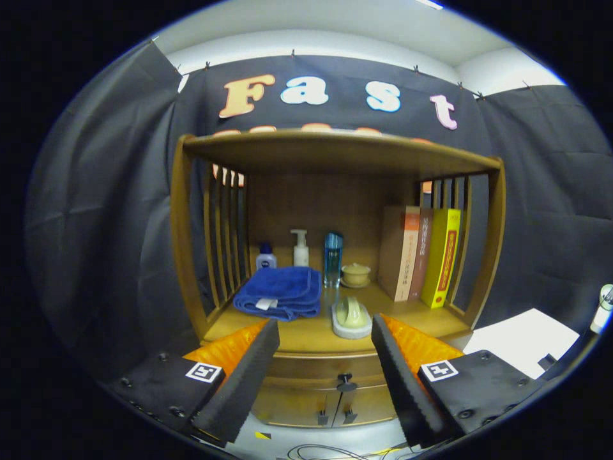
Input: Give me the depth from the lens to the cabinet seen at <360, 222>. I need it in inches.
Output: 25.1
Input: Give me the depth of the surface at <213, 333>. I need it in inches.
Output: 13.2
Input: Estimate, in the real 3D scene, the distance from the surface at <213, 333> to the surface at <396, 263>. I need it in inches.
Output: 18.5
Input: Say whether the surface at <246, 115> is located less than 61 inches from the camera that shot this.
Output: yep
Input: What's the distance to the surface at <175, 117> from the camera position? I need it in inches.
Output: 30.0
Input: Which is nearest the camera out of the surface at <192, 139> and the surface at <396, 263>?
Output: surface at <192, 139>
